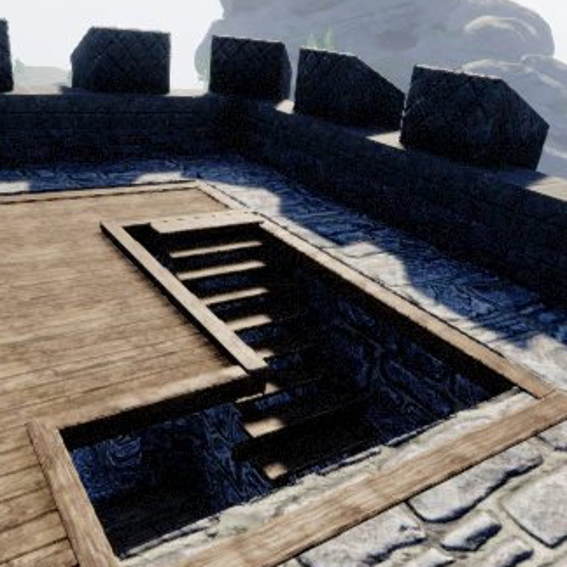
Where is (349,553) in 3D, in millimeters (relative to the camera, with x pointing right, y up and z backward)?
(327, -1363, -2804)

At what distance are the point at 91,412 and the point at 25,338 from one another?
3.81 feet

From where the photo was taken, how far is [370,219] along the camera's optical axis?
787 centimetres

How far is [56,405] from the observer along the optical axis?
357 centimetres

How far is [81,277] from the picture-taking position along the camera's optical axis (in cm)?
529

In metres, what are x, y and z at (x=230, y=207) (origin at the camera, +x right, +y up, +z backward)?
(-0.74, 1.03, -7.62)

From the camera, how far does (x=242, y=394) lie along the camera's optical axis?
13.4ft

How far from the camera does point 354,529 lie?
2.95m

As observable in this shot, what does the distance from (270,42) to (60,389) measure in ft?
27.1

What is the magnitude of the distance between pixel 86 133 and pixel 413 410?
671 centimetres

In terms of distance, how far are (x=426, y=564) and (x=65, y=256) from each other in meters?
4.46

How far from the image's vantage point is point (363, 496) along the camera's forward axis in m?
3.12

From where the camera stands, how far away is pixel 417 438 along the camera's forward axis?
12.1ft

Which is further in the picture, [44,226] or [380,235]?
[380,235]

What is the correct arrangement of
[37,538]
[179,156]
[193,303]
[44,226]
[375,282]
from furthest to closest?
[179,156], [44,226], [375,282], [193,303], [37,538]

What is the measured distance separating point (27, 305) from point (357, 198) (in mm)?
4957

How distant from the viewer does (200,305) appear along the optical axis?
4.85 metres

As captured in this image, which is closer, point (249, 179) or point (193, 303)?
point (193, 303)

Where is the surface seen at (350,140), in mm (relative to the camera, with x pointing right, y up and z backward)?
(947, 2029, -8077)

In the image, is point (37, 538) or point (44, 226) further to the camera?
point (44, 226)

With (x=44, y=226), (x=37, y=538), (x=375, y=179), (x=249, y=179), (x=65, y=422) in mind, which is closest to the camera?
(x=37, y=538)

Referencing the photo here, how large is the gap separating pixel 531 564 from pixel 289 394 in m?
5.00

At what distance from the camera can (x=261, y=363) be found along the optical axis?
414 centimetres
